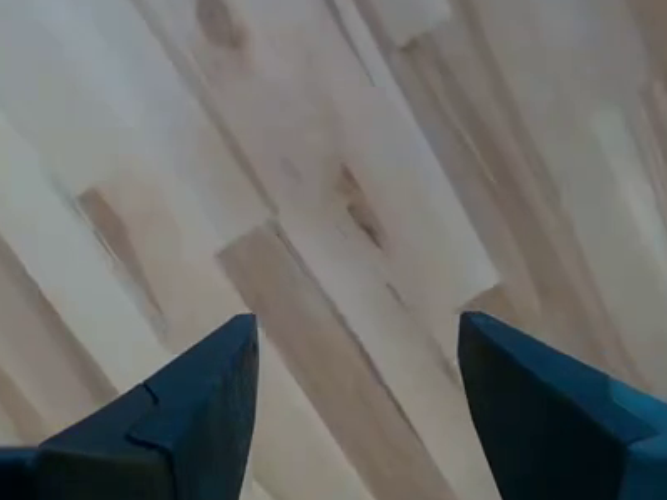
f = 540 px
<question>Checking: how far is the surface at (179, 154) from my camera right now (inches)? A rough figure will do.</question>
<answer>Approximately 11 in.</answer>
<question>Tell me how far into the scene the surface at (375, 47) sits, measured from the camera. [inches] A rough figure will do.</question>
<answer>Approximately 11 in.</answer>
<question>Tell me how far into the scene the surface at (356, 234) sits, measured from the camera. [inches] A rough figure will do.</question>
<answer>Approximately 12 in.</answer>
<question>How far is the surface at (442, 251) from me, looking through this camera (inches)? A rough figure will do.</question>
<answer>Approximately 12 in.</answer>
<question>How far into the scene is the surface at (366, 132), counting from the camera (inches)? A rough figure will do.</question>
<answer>Approximately 11 in.</answer>
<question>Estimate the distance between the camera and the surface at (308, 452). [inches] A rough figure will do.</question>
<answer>Approximately 13 in.</answer>
